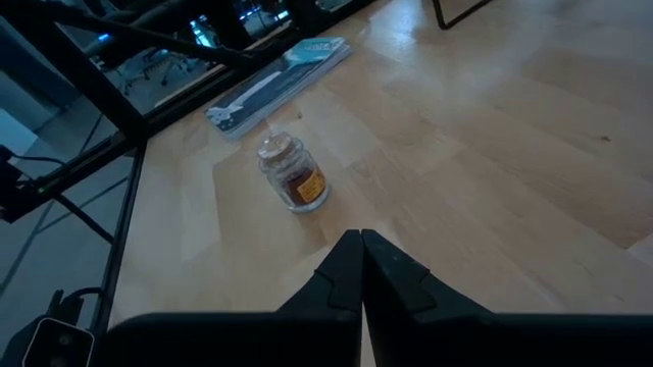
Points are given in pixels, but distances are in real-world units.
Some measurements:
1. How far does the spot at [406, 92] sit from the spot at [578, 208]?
20.0 cm
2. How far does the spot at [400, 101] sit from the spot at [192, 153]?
29.5 cm
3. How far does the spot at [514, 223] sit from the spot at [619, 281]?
5.4 cm
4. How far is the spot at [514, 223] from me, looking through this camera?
19.5 cm
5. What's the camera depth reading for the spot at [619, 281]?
15.4 cm
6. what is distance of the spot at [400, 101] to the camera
33.5 cm
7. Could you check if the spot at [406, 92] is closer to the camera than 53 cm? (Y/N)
Y
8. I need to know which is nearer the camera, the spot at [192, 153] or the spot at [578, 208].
The spot at [578, 208]
